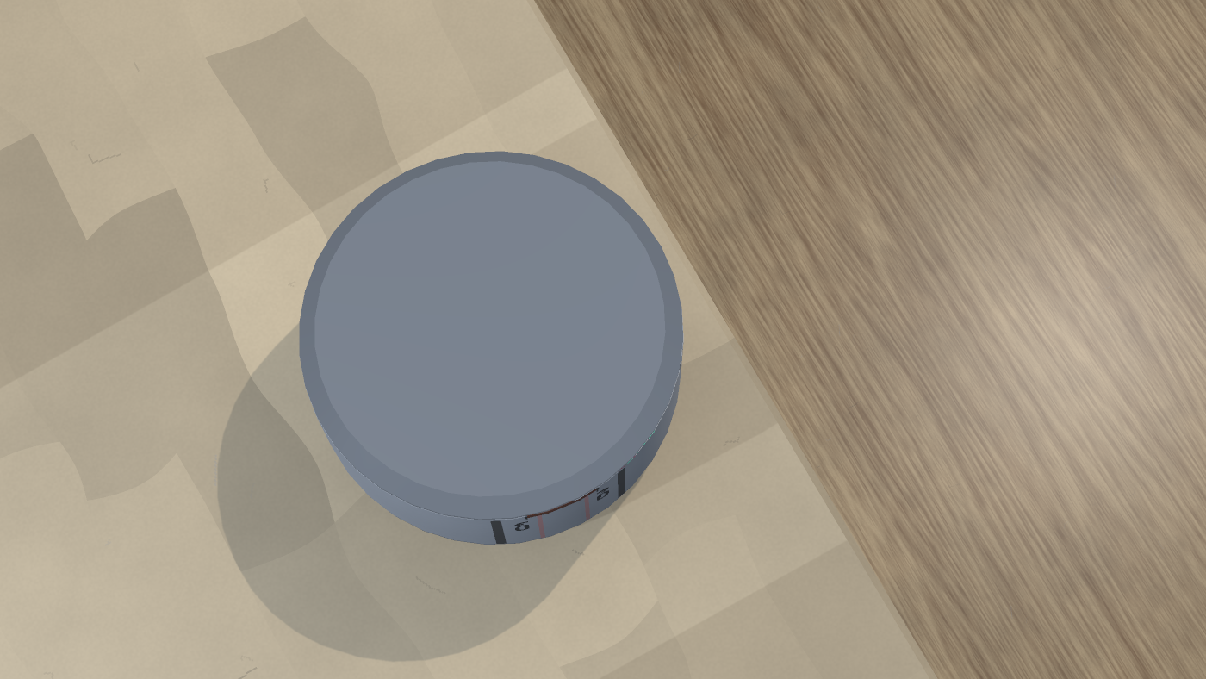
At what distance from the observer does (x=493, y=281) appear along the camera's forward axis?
503 millimetres

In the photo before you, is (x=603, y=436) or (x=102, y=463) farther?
(x=102, y=463)

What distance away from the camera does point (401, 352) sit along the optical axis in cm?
49.9

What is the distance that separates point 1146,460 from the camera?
1.38 m

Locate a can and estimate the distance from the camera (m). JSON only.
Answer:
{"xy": [493, 346], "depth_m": 0.499}

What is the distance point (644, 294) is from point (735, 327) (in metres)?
0.91

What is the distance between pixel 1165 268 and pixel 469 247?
0.99 m

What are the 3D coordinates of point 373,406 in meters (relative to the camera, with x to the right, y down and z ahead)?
(-0.050, 0.014, 0.495)

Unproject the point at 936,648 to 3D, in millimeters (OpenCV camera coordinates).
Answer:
(197, 183, 1351)

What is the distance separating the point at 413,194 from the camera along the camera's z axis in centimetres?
50.9

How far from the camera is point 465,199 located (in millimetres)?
509

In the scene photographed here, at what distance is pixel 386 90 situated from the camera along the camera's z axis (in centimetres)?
55.5

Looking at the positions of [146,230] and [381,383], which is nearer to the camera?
[381,383]

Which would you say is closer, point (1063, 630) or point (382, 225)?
point (382, 225)

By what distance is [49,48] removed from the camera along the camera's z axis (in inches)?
22.00

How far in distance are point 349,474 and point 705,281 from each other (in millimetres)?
908

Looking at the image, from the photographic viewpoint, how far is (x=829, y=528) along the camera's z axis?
522mm

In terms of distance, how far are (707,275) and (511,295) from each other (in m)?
0.92
